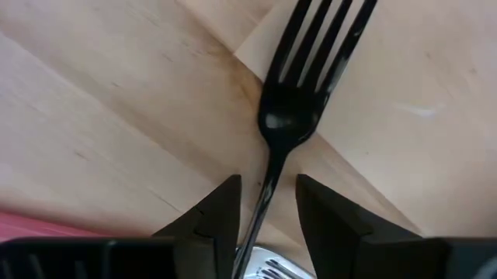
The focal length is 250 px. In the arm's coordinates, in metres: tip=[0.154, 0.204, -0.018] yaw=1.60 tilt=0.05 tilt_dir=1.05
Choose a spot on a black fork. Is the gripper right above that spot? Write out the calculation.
Black fork: pixel (299, 93)
Going straight down, the gripper lands at: (270, 183)
Error right in the image: about 0.008 m
Error up in the image: about 0.041 m
Image right, in the arm's axes = (cos(yaw), sin(yaw)) = (cos(1.60), sin(1.60)) = (-0.029, 1.000)
Image up, in the arm's axes = (-sin(yaw), cos(yaw)) = (-1.000, -0.029)
Move = error right * image right + error up * image up = 0.008 * (-0.029, 1.000) + 0.041 * (-1.000, -0.029) = (-0.041, 0.007) m
Goal = tip + move = (0.154, 0.204) + (-0.041, 0.007) = (0.113, 0.211) m
Length of the move = sqrt((-0.041)^2 + 0.007^2) = 0.042 m
Lined up (within 0.02 m)? 0.042 >= 0.02, so no
